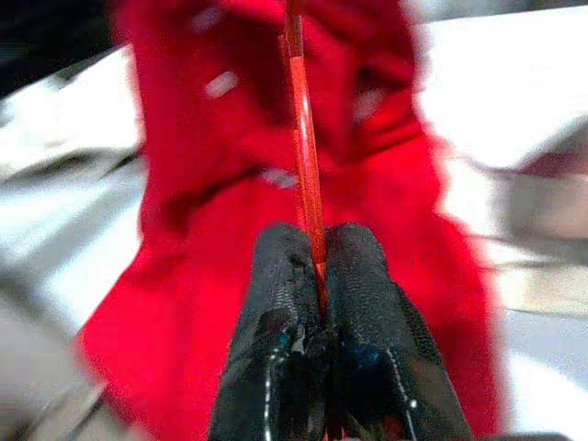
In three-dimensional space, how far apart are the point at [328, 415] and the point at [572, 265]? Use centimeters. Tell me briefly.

Roughly 16.7 cm.

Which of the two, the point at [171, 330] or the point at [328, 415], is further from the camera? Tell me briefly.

The point at [171, 330] is the more distant one.

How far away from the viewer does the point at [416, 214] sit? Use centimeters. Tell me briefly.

Somewhere near 24.7 cm.

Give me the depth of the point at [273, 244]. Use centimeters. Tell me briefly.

About 8.1 cm from the camera.

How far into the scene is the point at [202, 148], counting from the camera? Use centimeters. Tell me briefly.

The point at [202, 148] sits about 26.1 cm away.

